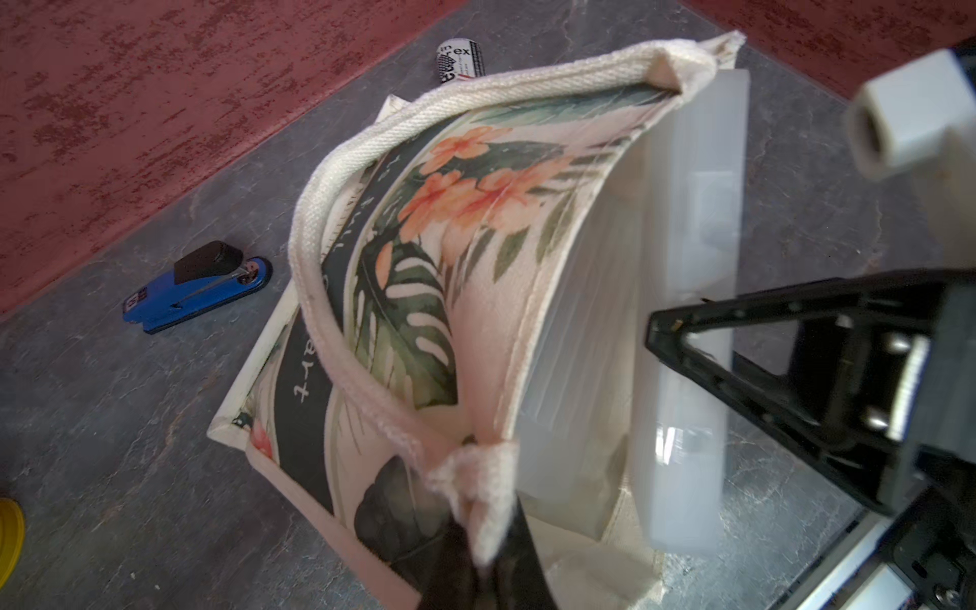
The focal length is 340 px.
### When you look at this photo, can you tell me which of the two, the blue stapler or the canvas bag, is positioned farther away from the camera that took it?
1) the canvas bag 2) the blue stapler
2

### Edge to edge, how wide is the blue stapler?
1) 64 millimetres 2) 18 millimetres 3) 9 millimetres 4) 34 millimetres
1

